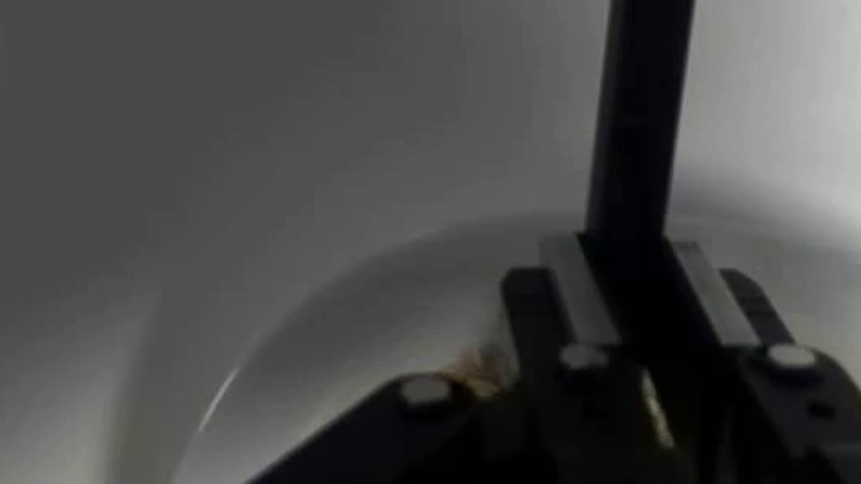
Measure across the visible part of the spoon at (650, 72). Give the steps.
Actual size ≈ 1.1 cm
Endpoints: (603, 67), (684, 77)
Apparent size = √((684 − 603)² + (77 − 67)²) = 82 px
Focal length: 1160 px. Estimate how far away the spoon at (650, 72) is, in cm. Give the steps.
Depth = focal length × actual size ÷ apparent size = 1160 × 1.1 ÷ 82 = 15.6 cm
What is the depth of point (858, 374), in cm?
23.4
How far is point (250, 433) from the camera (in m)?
0.238
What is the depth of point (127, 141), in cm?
24.5
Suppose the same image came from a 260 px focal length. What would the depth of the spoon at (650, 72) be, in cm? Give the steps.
Depth = focal length × actual size ÷ apparent size = 260 × 1.1 ÷ 82 = 3.5 cm
